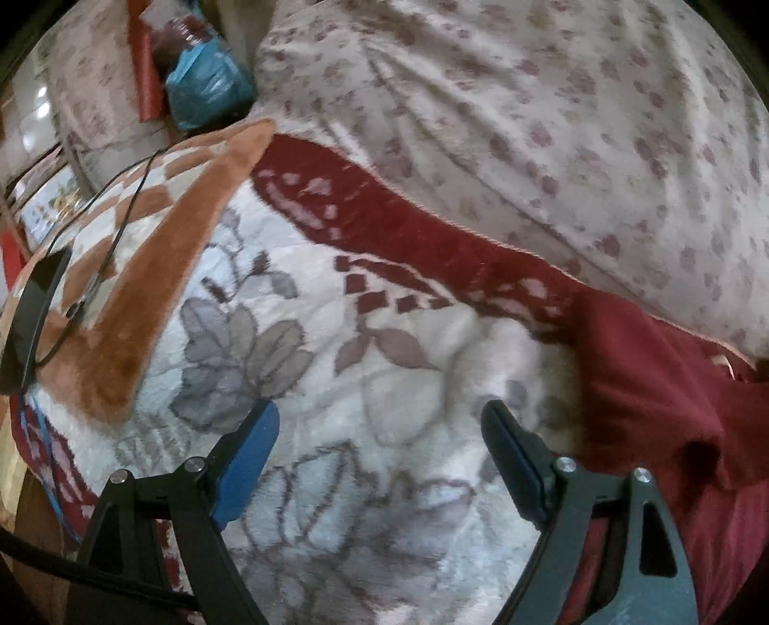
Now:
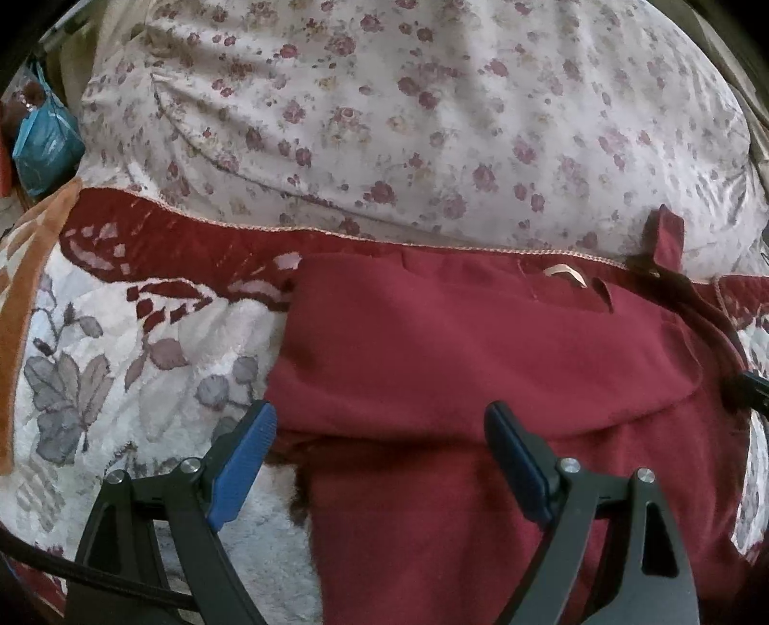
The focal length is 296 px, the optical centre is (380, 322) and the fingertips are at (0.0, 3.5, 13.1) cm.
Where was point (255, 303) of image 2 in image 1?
[521, 326]
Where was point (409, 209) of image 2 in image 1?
[627, 268]
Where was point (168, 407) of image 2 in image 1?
[416, 413]
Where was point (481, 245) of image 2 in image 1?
[669, 318]
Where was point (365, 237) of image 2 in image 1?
[585, 282]
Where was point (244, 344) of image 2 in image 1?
[515, 368]
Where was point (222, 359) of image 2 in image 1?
[497, 379]
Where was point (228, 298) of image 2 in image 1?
[474, 307]
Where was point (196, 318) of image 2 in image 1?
[438, 319]
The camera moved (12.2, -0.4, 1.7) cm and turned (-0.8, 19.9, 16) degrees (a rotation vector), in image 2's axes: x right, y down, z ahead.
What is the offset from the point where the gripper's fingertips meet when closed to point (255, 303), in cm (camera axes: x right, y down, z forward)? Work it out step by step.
In image 1: (521, 326)
Lens distortion: too large to triangulate
Depth by eye ≈ 21.2 cm
Right of the camera ≈ -9.5 cm
Down from the camera ≈ -1.5 cm
Offset = (right, down, depth) − fingertips = (-9.5, -1.5, 21.2) − (0.0, 3.5, 13.1) = (-9.5, -5.0, 8.1) cm
Between the fingers? no
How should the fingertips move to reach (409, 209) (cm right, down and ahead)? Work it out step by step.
In image 1: (627, 268)
Lens distortion: too large to triangulate
Depth by eye ≈ 30.1 cm
Right of the camera ≈ 3.1 cm
Down from the camera ≈ -12.2 cm
Offset = (right, down, depth) − fingertips = (3.1, -12.2, 30.1) − (0.0, 3.5, 13.1) = (3.1, -15.7, 17.0) cm
Between the fingers? no
